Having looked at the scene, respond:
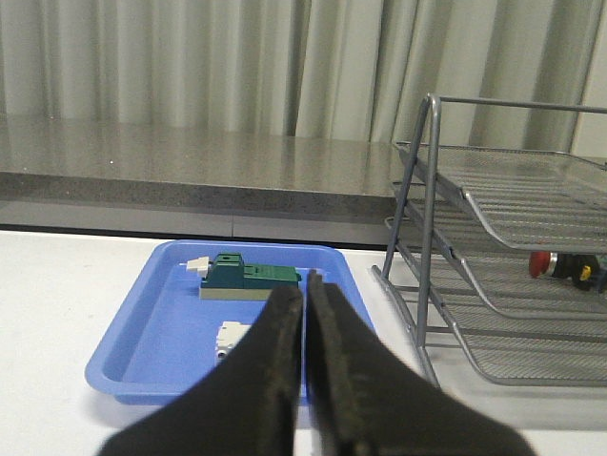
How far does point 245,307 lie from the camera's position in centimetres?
55.9

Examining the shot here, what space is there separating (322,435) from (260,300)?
1.646 feet

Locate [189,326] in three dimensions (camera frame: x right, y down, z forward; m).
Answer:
(-0.124, 0.106, 0.513)

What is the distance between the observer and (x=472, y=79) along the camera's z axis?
1215mm

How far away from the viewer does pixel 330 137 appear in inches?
49.79

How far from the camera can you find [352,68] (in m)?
1.188

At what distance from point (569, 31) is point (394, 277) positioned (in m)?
0.962

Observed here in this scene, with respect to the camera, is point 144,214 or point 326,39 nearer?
point 144,214

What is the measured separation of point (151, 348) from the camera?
470mm

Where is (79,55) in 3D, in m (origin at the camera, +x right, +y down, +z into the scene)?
(-0.574, -0.441, 1.192)

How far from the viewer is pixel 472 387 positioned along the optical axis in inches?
18.15

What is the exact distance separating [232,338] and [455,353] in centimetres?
24.3

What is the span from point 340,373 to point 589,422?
0.446 metres

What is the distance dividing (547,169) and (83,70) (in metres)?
1.113

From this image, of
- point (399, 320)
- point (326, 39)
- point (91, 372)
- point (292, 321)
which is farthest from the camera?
point (326, 39)

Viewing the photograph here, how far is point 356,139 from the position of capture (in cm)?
126.4

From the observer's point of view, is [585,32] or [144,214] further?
[585,32]

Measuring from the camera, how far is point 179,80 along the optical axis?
1165 mm

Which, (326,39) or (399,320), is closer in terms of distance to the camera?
(399,320)

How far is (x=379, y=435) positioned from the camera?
0.062 m

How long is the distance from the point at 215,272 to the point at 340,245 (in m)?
0.279

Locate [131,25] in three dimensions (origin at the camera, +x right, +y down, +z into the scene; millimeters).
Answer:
(-427, -502, 1147)

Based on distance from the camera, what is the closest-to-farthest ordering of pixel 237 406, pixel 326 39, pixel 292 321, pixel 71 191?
pixel 237 406 → pixel 292 321 → pixel 71 191 → pixel 326 39
